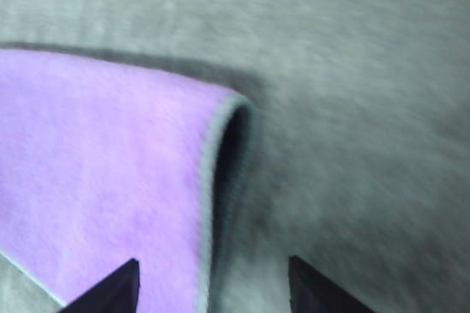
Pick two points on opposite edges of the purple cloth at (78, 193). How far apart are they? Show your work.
Actual size ≈ 12.1 cm
Opposite edges: (60, 301), (102, 61)
Size in the image = √((102 − 60)² + (301 − 61)²) = 244 px
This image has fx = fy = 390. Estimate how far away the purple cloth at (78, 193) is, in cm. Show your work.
Distance from the camera = focal length × actual size ÷ size in the image = 390 × 12.1 ÷ 244 = 19.3 cm
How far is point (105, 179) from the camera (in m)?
0.172
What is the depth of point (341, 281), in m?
0.120
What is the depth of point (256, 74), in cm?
13.8
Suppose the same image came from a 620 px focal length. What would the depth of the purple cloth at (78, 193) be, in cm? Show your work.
Distance from the camera = focal length × actual size ÷ size in the image = 620 × 12.1 ÷ 244 = 30.7 cm
